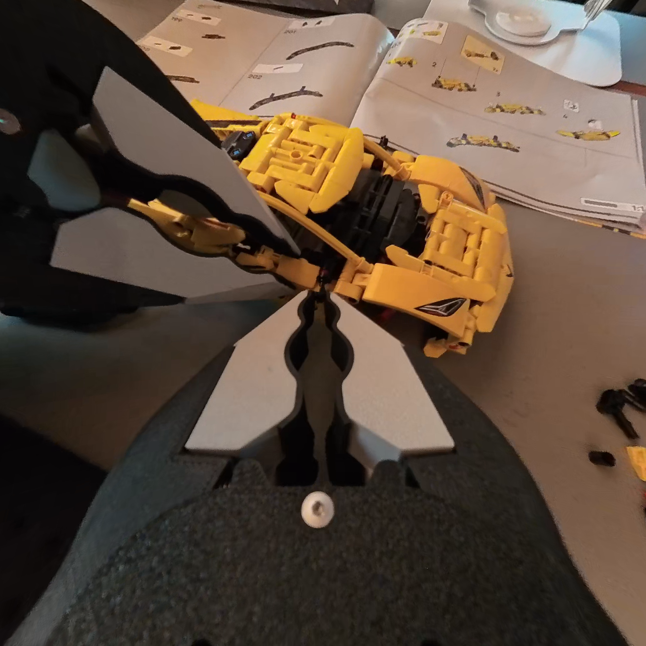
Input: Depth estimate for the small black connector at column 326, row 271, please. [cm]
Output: about 15.3 cm
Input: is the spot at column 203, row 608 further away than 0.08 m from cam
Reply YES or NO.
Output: NO
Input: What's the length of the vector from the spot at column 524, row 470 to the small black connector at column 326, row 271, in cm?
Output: about 12.0 cm
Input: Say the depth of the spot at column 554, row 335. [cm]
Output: about 18.5 cm
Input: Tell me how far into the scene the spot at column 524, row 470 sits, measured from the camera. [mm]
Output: about 60 mm
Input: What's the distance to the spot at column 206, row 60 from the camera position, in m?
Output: about 0.290 m
